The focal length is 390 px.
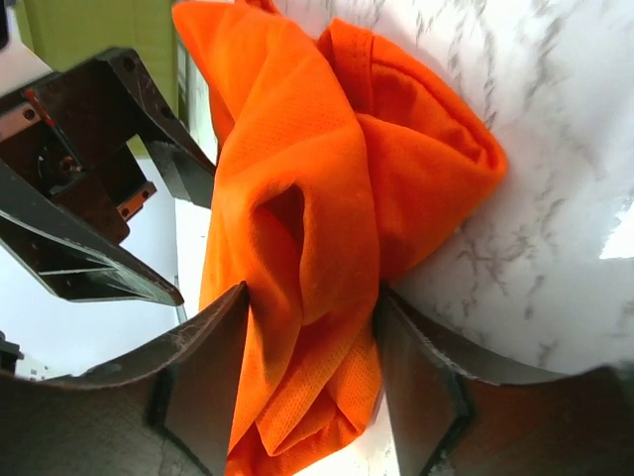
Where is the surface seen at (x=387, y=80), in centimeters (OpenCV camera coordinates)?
(2.2, -4.9, 11.9)

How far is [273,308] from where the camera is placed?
5.06 inches

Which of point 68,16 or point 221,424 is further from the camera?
point 68,16

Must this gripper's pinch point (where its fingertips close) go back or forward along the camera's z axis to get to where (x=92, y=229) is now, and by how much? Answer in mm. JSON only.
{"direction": "forward", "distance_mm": 44}

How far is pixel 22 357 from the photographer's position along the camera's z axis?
0.463 meters

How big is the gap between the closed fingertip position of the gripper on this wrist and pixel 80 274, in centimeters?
15.3

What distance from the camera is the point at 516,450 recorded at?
0.171ft

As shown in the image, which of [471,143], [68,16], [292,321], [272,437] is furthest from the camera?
[68,16]

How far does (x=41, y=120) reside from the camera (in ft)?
0.683

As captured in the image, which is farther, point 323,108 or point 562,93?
point 323,108

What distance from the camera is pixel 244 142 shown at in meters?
0.120

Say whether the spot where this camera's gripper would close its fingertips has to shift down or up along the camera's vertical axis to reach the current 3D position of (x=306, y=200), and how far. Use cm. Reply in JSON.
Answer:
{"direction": "up", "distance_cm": 3.1}

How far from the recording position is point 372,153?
0.373ft

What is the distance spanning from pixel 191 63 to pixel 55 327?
70.8 centimetres

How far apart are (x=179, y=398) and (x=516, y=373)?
63mm

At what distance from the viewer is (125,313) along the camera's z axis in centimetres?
91.7

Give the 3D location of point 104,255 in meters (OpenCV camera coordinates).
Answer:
(-0.104, 0.008, 0.190)

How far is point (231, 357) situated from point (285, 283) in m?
0.028

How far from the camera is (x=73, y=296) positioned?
222 millimetres

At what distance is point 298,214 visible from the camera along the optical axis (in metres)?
0.120

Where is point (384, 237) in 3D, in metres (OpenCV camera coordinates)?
(0.021, 0.000, 0.119)

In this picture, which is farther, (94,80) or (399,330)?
(94,80)

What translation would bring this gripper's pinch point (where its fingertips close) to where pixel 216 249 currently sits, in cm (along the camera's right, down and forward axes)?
(-3.9, -1.6, 1.0)

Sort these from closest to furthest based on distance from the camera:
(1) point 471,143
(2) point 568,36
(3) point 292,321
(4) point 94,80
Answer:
(2) point 568,36, (1) point 471,143, (3) point 292,321, (4) point 94,80

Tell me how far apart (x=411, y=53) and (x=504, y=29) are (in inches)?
1.38

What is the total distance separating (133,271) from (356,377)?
0.122m
